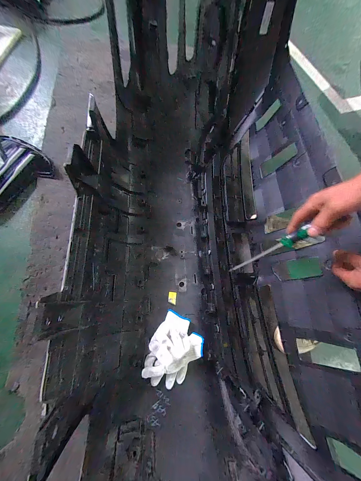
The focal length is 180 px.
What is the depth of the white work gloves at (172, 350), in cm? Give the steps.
Opposite edges: (190, 321), (151, 384)
Physical size across the view ≈ 21.1 cm
Apparent size = √((190 − 151)² + (384 − 321)²) = 74 px
Depth = focal length × physical size / apparent size = 180 × 21.1 / 74 = 51.3 cm
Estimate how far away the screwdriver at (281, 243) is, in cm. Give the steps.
Opposite edges: (229, 272), (308, 229)
Physical size across the view ≈ 21.4 cm
Apparent size = √((308 − 229)² + (272 − 229)²) = 90 px
Depth = focal length × physical size / apparent size = 180 × 21.4 / 90 = 42.8 cm
